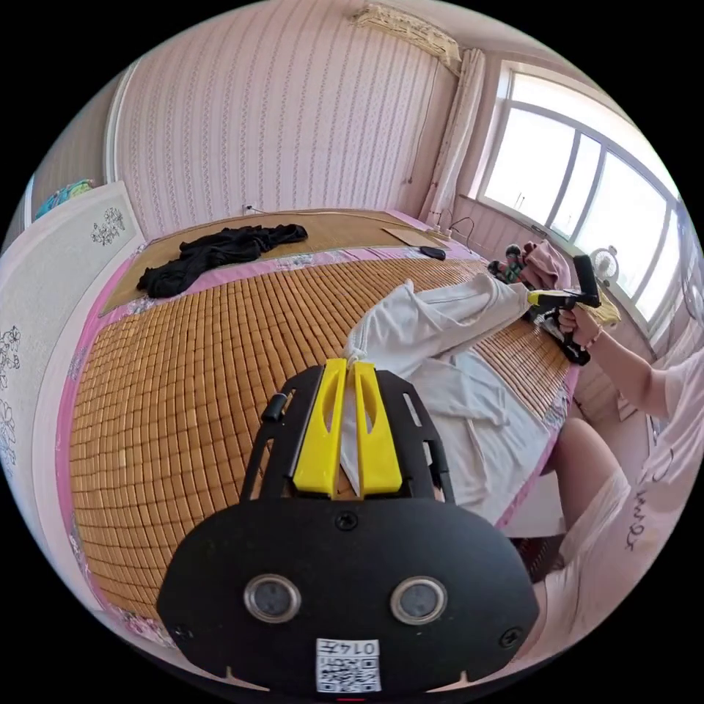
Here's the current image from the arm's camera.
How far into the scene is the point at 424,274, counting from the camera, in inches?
The depth is 38.8 inches.
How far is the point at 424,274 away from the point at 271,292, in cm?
75.4 centimetres
